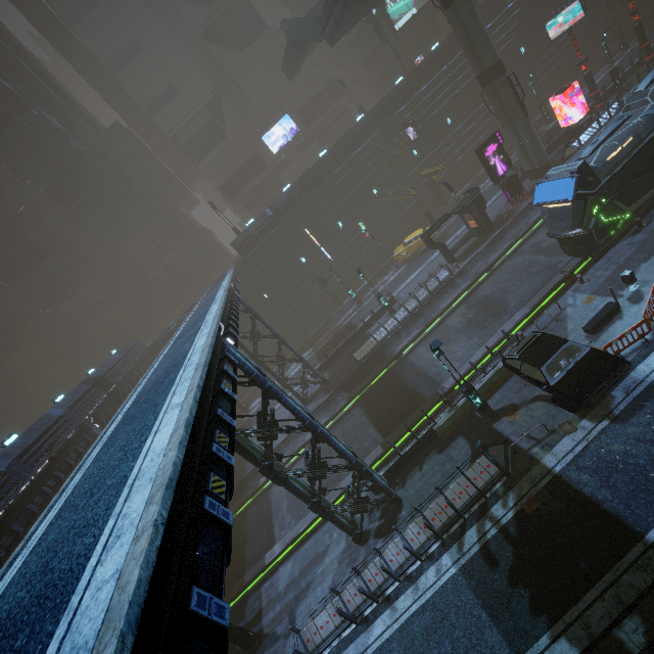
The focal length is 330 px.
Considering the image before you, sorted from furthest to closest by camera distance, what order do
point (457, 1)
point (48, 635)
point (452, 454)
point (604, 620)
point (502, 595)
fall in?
point (457, 1) → point (452, 454) → point (502, 595) → point (604, 620) → point (48, 635)

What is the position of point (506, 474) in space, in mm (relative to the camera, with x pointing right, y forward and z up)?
(7147, 13031, -5884)

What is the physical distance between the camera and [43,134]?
38.8 m

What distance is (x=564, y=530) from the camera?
35.4ft

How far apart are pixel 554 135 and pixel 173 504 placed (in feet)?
147

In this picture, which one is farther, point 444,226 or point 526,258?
point 444,226

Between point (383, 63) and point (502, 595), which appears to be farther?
point (383, 63)

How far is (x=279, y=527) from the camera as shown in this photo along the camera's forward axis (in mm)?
21609

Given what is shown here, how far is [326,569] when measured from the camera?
51.6ft

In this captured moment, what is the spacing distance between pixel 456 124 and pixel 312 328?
98.4 ft

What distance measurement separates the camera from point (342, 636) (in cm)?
1308

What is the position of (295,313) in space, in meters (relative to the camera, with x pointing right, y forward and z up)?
(-3.79, 39.78, 1.68)

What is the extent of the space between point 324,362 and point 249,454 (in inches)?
707

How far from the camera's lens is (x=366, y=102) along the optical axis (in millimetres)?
53312

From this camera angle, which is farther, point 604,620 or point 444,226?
point 444,226

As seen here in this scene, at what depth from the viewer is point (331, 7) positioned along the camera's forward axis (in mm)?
24578

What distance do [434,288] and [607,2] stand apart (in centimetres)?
3906

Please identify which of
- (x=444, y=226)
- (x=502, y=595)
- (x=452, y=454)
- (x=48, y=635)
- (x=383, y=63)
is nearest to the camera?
(x=48, y=635)

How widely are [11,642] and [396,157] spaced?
142ft

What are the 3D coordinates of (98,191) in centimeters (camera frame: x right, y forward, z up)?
(-2894, 4144, 1716)

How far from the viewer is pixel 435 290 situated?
27359mm

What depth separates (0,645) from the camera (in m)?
3.45

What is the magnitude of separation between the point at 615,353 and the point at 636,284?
14.8 ft
